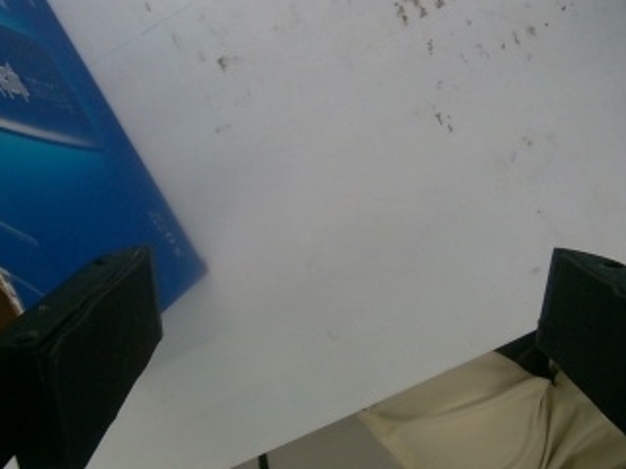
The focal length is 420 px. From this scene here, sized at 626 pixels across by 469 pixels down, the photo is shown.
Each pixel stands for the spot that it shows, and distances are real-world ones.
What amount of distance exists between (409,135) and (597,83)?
0.122 meters

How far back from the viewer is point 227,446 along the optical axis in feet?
1.016

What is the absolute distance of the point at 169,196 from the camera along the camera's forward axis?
0.926ft

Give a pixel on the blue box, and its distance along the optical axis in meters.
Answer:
[38, 147], 0.177 meters

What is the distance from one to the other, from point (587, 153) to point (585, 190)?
0.024m

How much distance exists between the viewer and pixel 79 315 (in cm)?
6.9

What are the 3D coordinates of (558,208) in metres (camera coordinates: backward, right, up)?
(-0.284, 0.163, 0.018)

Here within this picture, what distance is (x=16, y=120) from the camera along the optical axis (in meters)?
0.171

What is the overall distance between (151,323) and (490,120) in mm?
253

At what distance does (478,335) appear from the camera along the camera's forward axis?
0.298 metres

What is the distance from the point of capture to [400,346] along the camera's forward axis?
29.9cm

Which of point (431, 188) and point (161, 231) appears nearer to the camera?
point (161, 231)

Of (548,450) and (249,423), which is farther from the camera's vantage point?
(548,450)

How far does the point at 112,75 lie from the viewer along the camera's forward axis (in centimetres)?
27.0

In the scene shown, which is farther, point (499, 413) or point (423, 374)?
point (499, 413)

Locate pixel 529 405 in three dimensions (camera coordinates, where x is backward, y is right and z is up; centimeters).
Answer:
(-43.6, 22.1, -17.5)

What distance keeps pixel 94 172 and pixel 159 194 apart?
0.065 metres

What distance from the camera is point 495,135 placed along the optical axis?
0.276 meters
